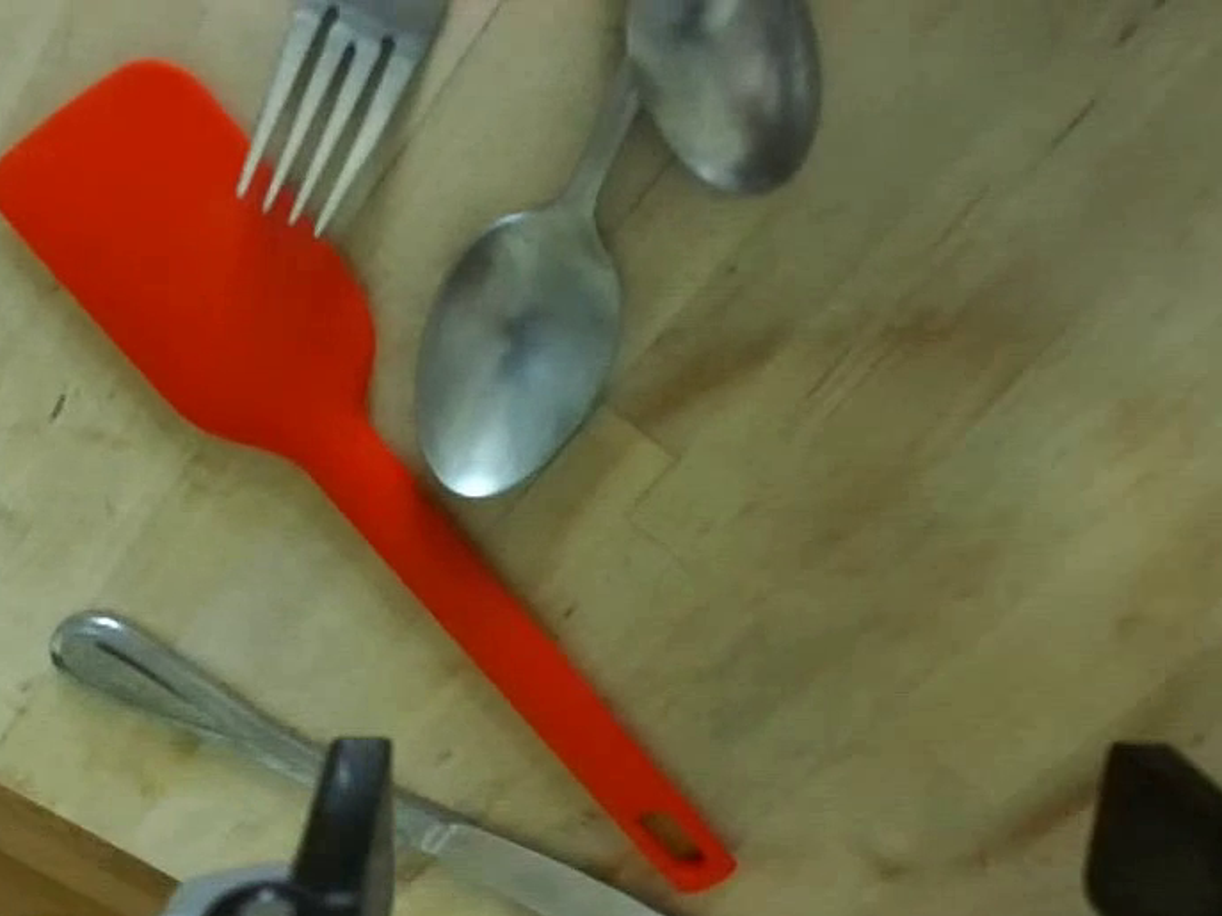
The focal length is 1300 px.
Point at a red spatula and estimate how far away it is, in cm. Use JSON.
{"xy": [217, 290], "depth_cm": 29.3}
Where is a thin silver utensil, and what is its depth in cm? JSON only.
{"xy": [105, 651], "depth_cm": 35.6}
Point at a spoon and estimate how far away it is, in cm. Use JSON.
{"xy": [723, 59], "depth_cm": 26.4}
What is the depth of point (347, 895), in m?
0.124
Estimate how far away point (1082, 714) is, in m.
0.346
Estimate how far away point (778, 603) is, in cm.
33.4
